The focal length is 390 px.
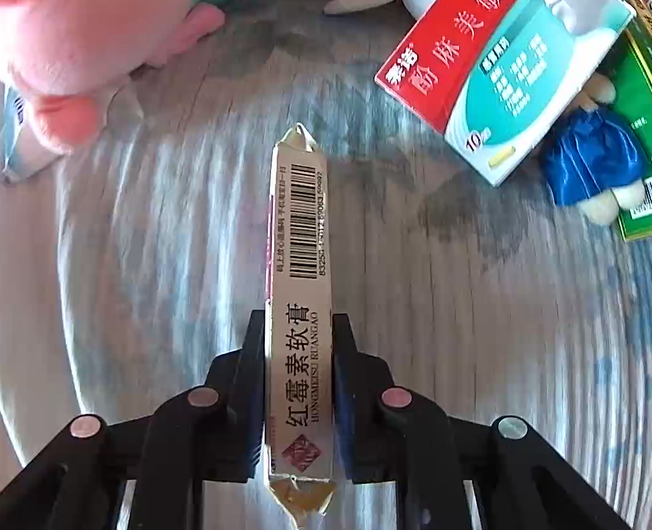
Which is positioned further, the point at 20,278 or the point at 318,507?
the point at 20,278

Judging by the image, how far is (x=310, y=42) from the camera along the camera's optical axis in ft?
0.574

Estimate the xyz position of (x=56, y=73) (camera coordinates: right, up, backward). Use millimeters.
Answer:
(-95, 66, -99)

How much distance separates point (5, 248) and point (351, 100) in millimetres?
166

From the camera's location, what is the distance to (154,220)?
0.136m

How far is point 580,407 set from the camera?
5.11 inches

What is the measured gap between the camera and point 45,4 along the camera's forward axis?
0.259ft

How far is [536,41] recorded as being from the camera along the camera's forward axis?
0.387 feet

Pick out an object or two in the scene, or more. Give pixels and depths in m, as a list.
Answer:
- long cream ointment box (300, 279): 0.109 m
- striped cloth (110, 304): 0.124 m

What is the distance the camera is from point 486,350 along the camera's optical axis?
5.30 inches

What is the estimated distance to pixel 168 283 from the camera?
13.0 cm

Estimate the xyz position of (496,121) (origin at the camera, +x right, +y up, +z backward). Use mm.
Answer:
(70, 55, -136)

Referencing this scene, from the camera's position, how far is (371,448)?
73 millimetres

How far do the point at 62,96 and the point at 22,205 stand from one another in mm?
52

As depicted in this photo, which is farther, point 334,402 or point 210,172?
point 210,172

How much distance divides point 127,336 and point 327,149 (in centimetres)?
10.7

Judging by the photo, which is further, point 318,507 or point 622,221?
point 622,221

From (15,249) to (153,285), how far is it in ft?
0.211
